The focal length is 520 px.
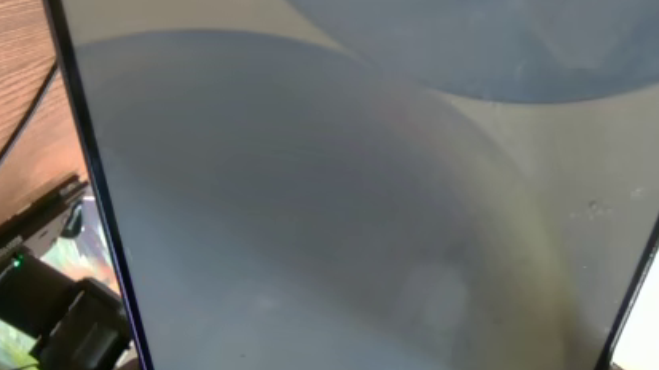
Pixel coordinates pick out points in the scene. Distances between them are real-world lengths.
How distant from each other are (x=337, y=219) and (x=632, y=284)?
1.68 inches

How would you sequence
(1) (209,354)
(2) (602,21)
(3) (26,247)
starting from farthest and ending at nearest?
1. (3) (26,247)
2. (1) (209,354)
3. (2) (602,21)

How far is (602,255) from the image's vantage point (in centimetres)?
7.0

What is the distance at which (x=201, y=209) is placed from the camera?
7.3cm

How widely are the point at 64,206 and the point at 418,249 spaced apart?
568mm

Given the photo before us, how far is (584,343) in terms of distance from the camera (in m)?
0.076

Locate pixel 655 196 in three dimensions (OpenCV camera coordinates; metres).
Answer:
(0.042, 0.002, 0.065)

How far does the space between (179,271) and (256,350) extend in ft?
0.058

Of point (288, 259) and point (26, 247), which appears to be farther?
point (26, 247)

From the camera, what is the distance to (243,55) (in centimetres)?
6.3

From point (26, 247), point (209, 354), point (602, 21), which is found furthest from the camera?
point (26, 247)

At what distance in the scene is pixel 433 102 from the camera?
0.210 ft

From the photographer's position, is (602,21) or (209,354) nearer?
(602,21)

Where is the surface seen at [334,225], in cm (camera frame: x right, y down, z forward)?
(0.1, 0.6, 7.2)

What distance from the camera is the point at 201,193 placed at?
2.83 inches

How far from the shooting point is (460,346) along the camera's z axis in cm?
7.8

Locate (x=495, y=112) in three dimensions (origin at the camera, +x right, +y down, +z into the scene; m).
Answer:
(0.020, -0.009, 0.064)

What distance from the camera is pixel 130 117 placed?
0.067 m

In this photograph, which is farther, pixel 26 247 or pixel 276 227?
pixel 26 247

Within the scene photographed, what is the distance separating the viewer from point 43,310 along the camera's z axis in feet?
1.488

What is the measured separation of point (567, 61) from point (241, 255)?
5.0 centimetres

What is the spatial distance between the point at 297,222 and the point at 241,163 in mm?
11
